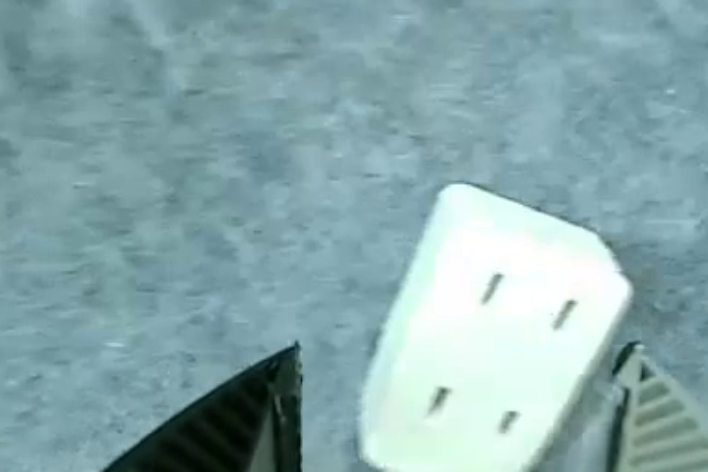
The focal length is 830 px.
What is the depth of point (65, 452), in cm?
16.4
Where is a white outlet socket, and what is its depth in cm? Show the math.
Position in the image: (495, 340)
Edge pixels: (388, 318), (577, 397)
Size in the image = sqrt((577 - 388)^2 + (397 - 318)^2) = 205 px
Actual size ≈ 3.3 cm
Depth = focal length * actual size / size in the image = 830 * 3.3 / 205 = 13.4 cm
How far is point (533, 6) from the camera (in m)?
0.12
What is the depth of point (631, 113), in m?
0.13
